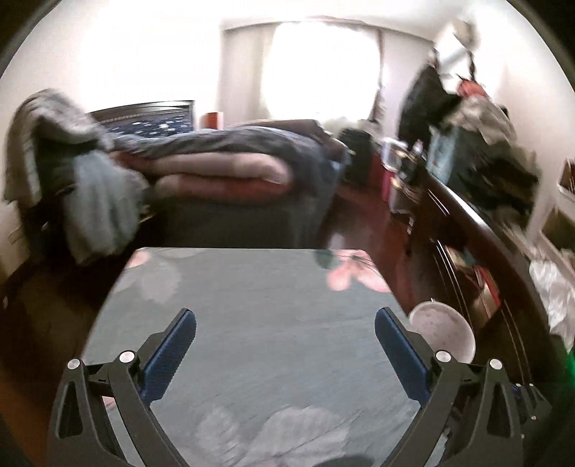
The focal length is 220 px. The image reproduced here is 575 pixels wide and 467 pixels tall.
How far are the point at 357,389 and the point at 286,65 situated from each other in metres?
3.538

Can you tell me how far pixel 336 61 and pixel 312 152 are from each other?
2.813 meters

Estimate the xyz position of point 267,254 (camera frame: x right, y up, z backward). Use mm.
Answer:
(-36, -19, -494)

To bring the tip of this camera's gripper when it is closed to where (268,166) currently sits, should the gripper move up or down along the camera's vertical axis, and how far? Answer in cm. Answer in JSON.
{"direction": "up", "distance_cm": 26.7}

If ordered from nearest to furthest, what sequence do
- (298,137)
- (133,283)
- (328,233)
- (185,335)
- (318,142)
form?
(185,335)
(133,283)
(298,137)
(318,142)
(328,233)

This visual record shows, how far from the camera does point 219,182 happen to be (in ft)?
2.291

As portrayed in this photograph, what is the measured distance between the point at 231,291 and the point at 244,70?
3.592 m

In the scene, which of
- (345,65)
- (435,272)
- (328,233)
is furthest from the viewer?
(345,65)

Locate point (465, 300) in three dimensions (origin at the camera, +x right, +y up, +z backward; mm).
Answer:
(659, -195, -574)

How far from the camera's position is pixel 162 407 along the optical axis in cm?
19.2

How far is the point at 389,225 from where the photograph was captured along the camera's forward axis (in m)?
1.894

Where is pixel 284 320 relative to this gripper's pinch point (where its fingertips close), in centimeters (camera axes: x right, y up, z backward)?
(0.1, -8.6, -21.2)

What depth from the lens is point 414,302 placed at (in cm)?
107.9

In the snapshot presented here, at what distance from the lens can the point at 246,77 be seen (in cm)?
262.2

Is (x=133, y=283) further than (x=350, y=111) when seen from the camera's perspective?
No

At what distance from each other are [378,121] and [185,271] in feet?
10.174

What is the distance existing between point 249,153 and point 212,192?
185mm

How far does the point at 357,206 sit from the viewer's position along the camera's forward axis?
7.222 feet

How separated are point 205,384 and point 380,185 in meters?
2.970

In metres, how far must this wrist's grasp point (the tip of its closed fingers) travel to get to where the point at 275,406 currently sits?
0.189

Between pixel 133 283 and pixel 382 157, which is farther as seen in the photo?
pixel 382 157

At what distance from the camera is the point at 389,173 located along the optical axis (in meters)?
2.225

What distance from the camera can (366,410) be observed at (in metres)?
0.213

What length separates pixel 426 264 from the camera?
3.374 ft

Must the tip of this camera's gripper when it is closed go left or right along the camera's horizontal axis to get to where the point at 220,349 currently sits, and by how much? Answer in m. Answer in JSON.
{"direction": "left", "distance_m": 0.092}

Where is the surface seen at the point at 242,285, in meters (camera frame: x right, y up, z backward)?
(-0.078, -0.074, -0.405)
